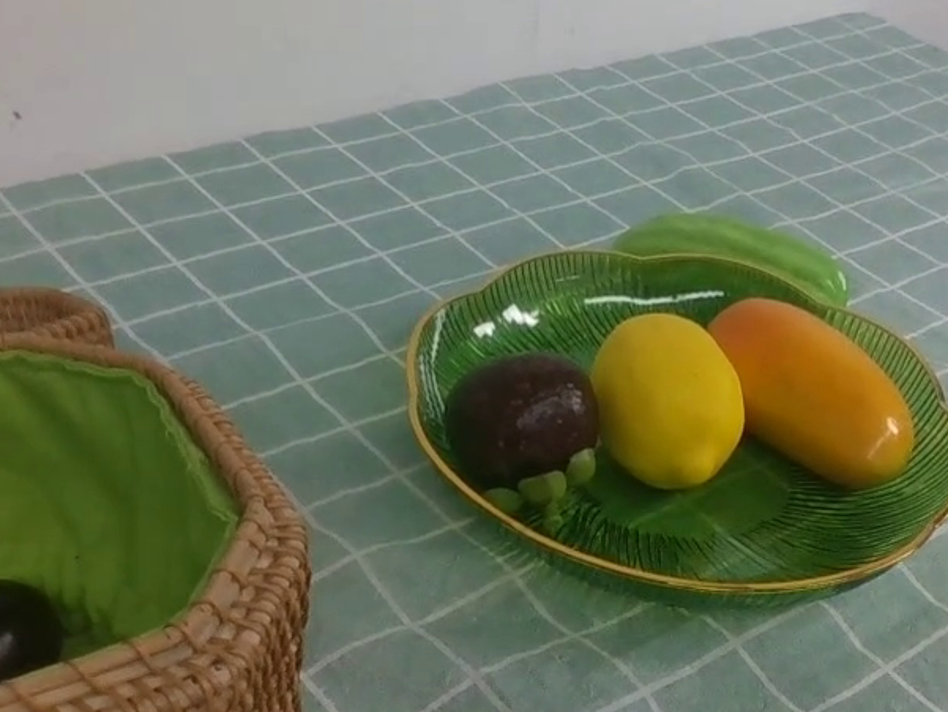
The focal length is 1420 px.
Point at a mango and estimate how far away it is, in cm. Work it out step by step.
Position in the image: (827, 406)
Opposite edges: (710, 324), (907, 461)
Size in the image = √((907 − 710)² + (461 − 324)²) = 240 px
Actual size ≈ 10.5 cm
Depth = focal length × actual size ÷ size in the image = 1420 × 10.5 ÷ 240 = 62.1 cm
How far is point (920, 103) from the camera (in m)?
1.035
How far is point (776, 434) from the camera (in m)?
0.614
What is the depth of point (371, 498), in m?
0.577
